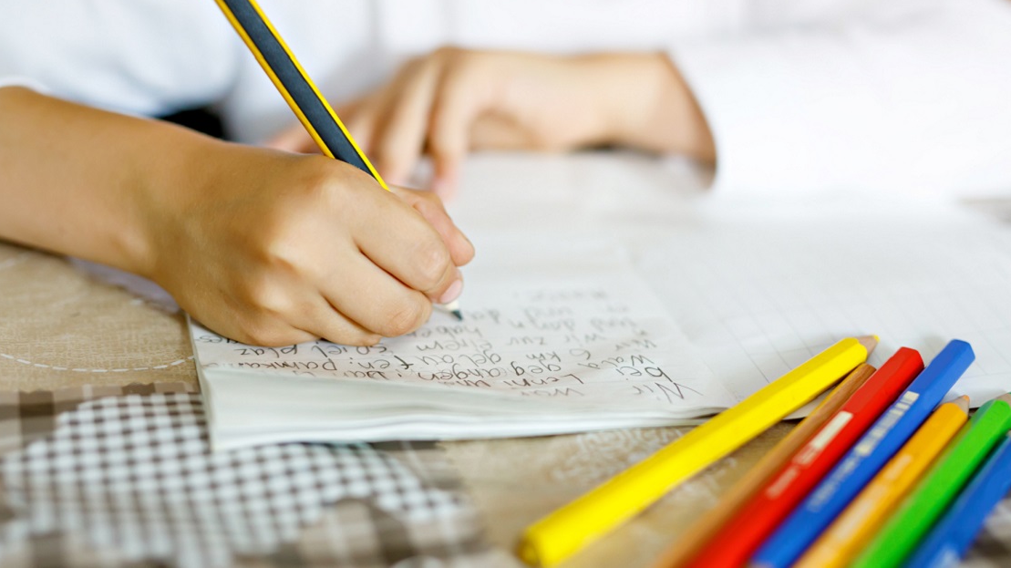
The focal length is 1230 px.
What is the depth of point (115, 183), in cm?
42.2
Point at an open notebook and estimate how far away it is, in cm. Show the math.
Position in the image: (480, 362)
Edge pixels: (205, 395), (681, 334)
Apparent size = sqrt((681 - 205)^2 + (395 - 334)^2) = 480 px
Real size ≈ 15.0 cm
Distance from the camera = focal length * real size / apparent size = 1230 * 15.0 / 480 = 38.4 cm
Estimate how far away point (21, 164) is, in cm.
44.0
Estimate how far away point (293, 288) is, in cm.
37.9
